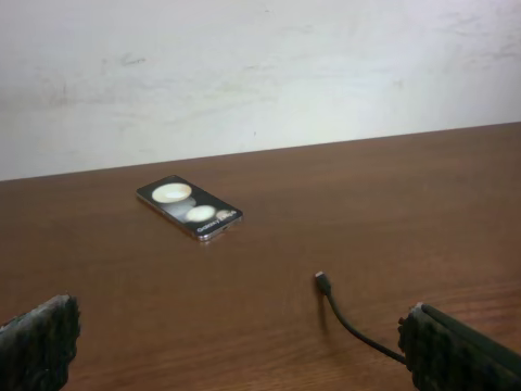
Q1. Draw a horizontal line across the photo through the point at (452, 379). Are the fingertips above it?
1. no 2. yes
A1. 2. yes

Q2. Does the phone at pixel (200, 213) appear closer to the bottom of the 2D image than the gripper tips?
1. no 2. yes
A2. 1. no

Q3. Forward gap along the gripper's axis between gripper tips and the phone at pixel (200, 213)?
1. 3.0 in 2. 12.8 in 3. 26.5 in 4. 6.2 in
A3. 2. 12.8 in

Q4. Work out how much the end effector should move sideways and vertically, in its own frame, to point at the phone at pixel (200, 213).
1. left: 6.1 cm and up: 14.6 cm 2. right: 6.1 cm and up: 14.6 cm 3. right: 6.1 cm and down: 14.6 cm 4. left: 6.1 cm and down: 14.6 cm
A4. 4. left: 6.1 cm and down: 14.6 cm

